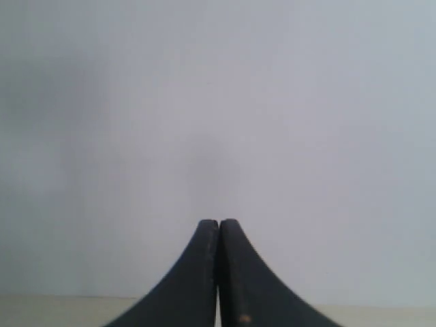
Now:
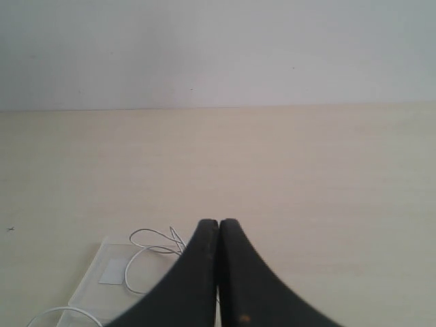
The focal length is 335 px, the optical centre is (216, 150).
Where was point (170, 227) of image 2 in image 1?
out of view
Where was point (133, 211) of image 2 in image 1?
out of view
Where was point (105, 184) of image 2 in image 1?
out of view
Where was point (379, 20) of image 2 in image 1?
[399, 239]
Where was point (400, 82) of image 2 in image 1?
[430, 291]
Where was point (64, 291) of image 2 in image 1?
out of view
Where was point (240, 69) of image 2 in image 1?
[281, 271]
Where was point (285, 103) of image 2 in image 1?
[324, 303]
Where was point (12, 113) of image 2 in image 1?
[87, 298]
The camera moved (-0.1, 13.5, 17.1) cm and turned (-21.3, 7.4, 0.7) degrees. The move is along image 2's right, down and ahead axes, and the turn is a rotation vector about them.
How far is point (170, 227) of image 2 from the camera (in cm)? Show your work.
Match in image 1: out of view, so can't triangulate
Depth ≈ 40.3 cm
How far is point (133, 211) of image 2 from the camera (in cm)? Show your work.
Match in image 1: out of view, so can't triangulate
Depth ≈ 43.8 cm
